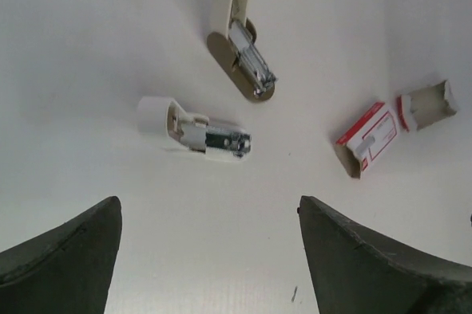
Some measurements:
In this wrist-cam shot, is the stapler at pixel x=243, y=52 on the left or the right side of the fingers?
Right.
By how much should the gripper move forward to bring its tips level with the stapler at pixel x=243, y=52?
0.135m.
